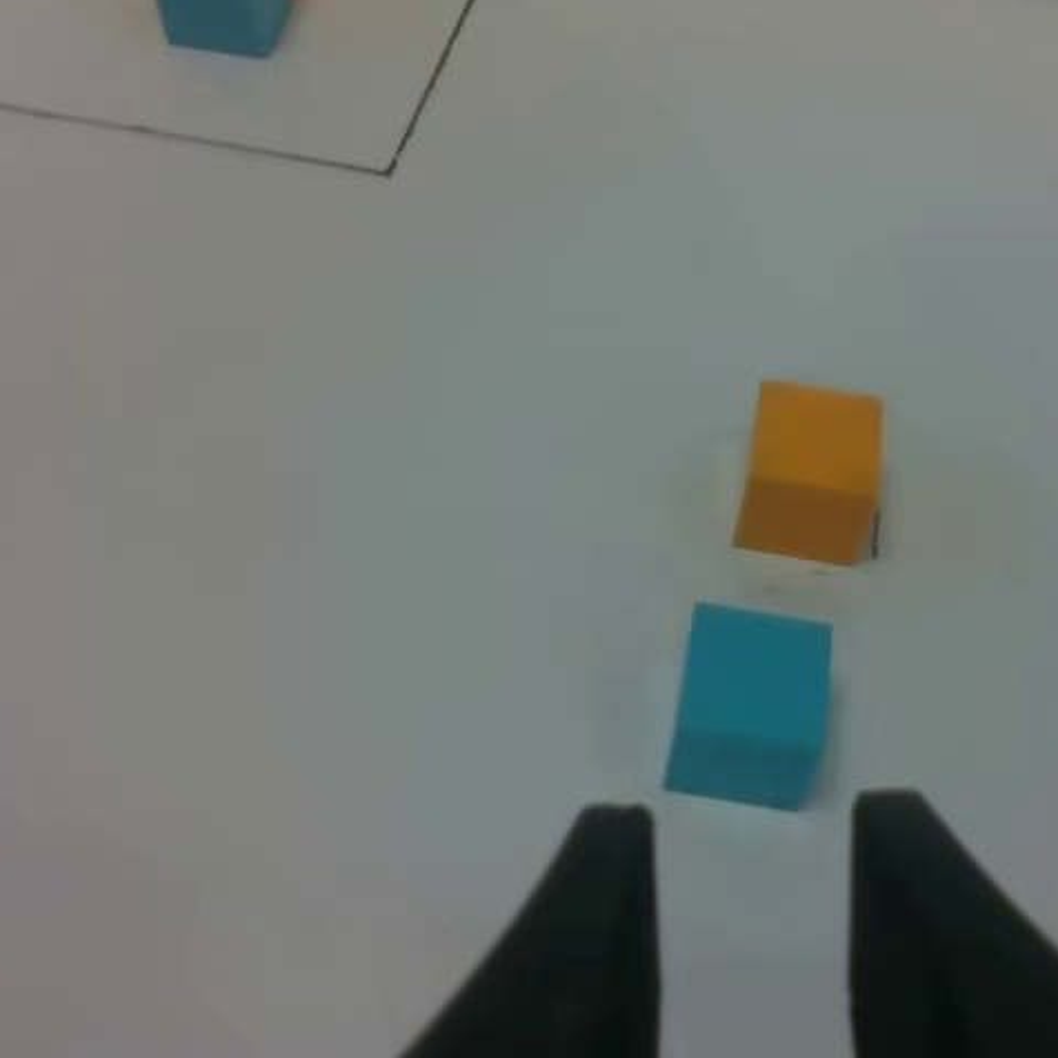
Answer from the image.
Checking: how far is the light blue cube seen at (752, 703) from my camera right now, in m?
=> 0.362 m
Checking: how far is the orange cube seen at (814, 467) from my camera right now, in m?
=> 0.411 m
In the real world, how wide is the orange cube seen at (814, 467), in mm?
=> 41 mm
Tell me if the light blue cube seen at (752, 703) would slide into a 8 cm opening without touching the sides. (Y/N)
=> Y
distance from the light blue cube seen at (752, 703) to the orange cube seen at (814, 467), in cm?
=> 8.4 cm
